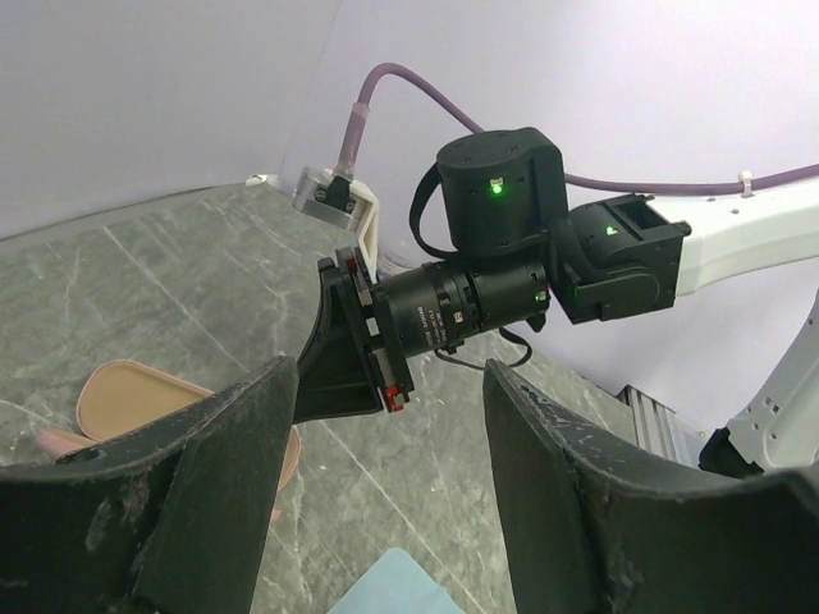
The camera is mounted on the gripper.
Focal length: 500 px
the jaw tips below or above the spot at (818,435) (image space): Above
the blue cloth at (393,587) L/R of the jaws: Left
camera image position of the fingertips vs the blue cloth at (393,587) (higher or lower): Higher
